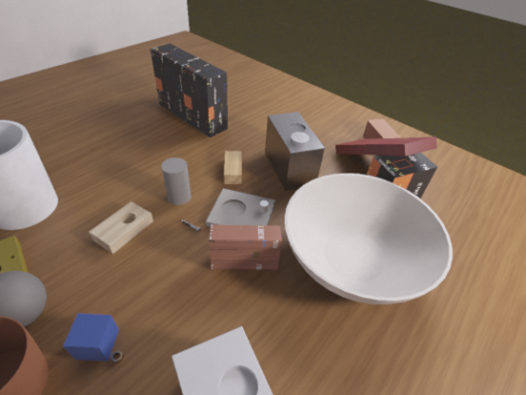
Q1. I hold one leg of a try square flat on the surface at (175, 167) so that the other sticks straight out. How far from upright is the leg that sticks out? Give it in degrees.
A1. 1

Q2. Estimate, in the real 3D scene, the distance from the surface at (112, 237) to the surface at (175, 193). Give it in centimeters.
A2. 9.7

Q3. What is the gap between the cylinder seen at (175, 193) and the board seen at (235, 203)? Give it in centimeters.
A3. 4.0

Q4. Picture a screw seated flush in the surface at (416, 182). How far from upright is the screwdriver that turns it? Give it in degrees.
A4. 90

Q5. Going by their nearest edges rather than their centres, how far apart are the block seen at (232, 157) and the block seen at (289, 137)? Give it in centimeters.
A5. 4.4

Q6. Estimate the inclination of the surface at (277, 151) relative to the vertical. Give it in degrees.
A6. 0

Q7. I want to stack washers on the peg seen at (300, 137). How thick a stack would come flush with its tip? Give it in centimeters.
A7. 0.7

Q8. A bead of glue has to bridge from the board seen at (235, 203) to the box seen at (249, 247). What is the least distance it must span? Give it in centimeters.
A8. 2.5

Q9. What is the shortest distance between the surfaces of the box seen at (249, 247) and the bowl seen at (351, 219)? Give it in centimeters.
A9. 0.6

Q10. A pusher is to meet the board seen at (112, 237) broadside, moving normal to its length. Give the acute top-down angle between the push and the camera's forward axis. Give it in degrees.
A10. 57

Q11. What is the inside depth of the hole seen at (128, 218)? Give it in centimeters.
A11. 1.1

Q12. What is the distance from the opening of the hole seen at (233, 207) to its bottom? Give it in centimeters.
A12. 0.5

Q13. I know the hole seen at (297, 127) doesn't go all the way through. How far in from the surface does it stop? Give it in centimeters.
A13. 0.4

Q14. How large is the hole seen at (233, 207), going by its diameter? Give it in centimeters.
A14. 3.4

